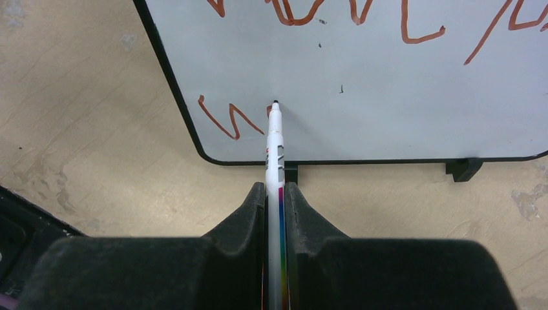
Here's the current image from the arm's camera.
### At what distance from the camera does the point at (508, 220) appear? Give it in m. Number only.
0.275

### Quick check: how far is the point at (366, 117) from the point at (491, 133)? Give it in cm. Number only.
9.9

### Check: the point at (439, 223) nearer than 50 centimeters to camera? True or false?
true

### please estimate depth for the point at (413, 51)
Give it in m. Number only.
0.153

